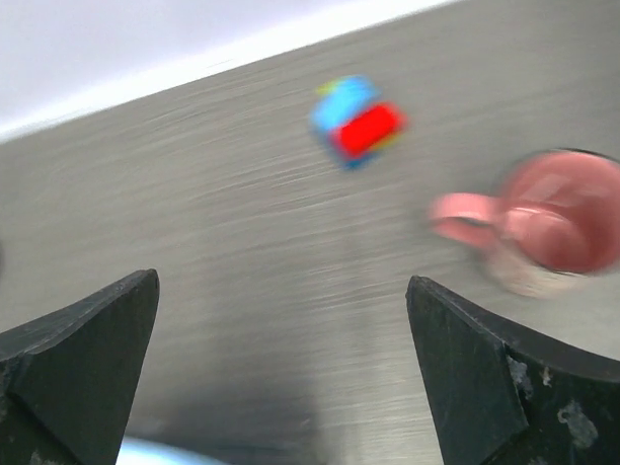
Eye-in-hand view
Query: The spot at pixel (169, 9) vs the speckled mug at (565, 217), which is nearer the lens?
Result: The speckled mug at (565, 217) is closest.
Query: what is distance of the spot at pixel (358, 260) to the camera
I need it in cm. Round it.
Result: Somewhere near 44 centimetres.
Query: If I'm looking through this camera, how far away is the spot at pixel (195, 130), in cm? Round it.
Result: Depth: 53 centimetres.
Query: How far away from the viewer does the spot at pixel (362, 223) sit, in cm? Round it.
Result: Estimated at 45 centimetres.
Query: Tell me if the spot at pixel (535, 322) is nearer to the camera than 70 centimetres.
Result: yes
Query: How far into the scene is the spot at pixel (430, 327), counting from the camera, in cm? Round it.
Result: Estimated at 13 centimetres.
